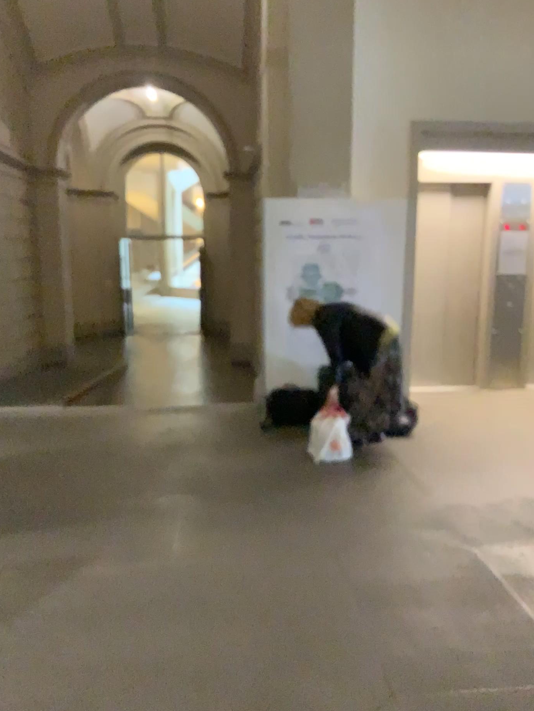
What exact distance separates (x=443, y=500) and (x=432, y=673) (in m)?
1.65

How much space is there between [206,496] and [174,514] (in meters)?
0.31

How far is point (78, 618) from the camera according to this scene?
2.58 meters

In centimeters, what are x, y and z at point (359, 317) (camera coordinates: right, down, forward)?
(69, -28, 468)

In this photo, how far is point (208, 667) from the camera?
89.7 inches

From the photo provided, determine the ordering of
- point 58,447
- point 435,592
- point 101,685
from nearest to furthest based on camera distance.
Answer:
point 101,685
point 435,592
point 58,447

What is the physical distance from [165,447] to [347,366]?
1.52 meters

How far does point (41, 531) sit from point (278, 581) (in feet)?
4.47

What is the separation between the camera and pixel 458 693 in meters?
2.14

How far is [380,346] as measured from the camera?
4.64 meters

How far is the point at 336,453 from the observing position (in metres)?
4.49

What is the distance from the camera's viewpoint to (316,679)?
87.2 inches

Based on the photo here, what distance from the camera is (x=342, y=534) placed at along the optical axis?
3.34 metres

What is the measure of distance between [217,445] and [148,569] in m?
1.94

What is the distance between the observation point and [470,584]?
284cm

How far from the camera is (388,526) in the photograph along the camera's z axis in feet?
11.3

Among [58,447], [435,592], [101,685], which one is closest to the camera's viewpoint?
[101,685]

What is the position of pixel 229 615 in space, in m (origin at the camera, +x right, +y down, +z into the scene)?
(-0.16, 1.08, 2.60)

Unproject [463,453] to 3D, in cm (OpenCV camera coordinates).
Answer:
(147, 73, 465)

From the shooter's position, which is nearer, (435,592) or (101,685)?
(101,685)

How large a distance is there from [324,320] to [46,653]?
10.0ft
